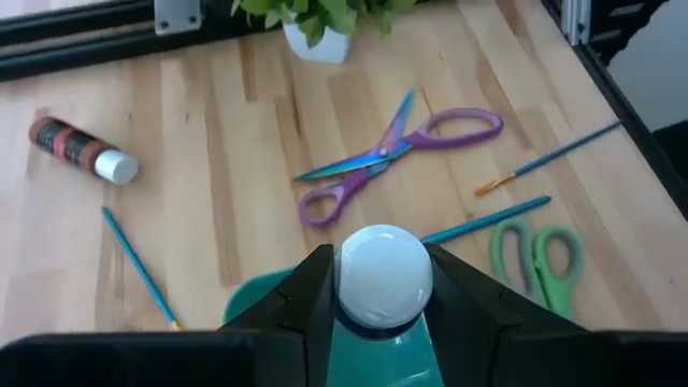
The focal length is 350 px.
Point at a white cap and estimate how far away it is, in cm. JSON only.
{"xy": [383, 272], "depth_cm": 8.9}
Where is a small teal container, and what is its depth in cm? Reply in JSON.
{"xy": [392, 363], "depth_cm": 26.0}
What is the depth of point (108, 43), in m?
0.379
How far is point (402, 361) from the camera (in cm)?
26.0
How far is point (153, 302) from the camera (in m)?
0.286
